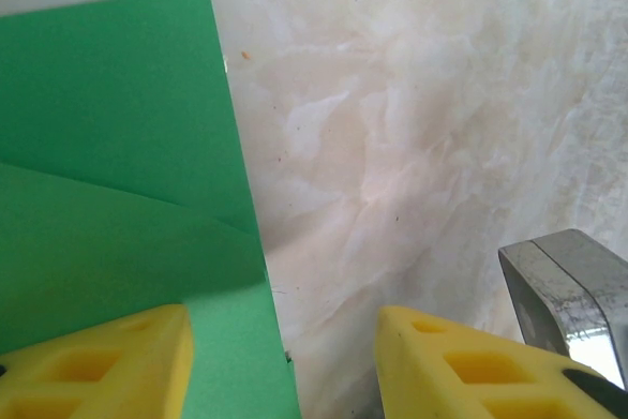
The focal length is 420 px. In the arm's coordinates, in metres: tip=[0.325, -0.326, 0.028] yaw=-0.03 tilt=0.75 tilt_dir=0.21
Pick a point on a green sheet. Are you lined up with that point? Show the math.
Green sheet: pixel (105, 94)
Spot straight below the gripper: (254, 305)
Gap right in the picture ~ -0.029 m
Gap up in the picture ~ 0.052 m
Picture right, in the arm's axes = (cos(yaw), sin(yaw)) = (cos(-0.03), sin(-0.03)) = (1.000, -0.030)
Picture up, in the arm's axes = (-sin(yaw), cos(yaw)) = (0.030, 1.000)
Move = gap right * picture right + gap up * picture up = -0.029 * (1.000, -0.030) + 0.052 * (0.030, 1.000) = (-0.027, 0.053) m
Target = tip + move = (0.325, -0.326) + (-0.027, 0.053) = (0.298, -0.273) m
Length of the move = sqrt((-0.027)**2 + 0.053**2) = 0.059 m
Lined up (within 0.02 m)? 0.059 >= 0.02, so no
